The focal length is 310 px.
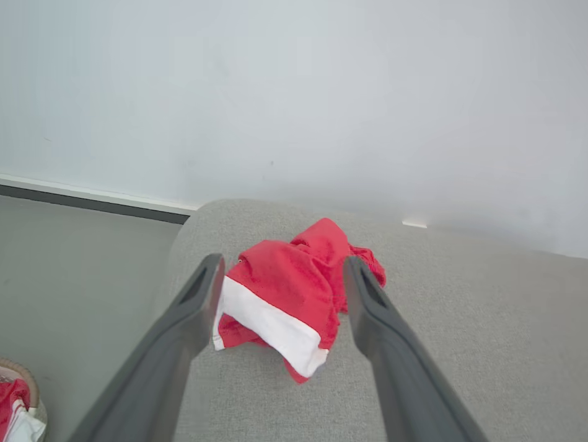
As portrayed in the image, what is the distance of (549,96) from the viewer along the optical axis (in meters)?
0.54

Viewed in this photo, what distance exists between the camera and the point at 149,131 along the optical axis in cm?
62.9

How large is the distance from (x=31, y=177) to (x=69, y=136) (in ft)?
0.63

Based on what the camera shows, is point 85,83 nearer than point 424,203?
Yes

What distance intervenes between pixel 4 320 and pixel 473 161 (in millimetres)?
989

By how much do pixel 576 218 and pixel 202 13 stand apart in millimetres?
907

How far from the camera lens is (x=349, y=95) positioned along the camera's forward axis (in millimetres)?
564

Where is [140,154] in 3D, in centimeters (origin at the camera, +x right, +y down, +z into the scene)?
(-33.8, -14.6, 66.7)

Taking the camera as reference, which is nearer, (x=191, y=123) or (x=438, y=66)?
(x=438, y=66)

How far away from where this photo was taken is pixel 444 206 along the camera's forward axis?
715 millimetres

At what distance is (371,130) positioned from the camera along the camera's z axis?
0.60 meters

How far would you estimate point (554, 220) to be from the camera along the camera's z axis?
0.72m

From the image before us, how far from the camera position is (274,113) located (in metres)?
0.59

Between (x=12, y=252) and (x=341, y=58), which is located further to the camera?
(x=12, y=252)

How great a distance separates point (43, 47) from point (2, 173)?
15.25 inches

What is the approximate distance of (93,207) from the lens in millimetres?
743

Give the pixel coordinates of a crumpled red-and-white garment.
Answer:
[288,295]

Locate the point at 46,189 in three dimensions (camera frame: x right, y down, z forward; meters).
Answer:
(-0.623, -0.080, 0.741)
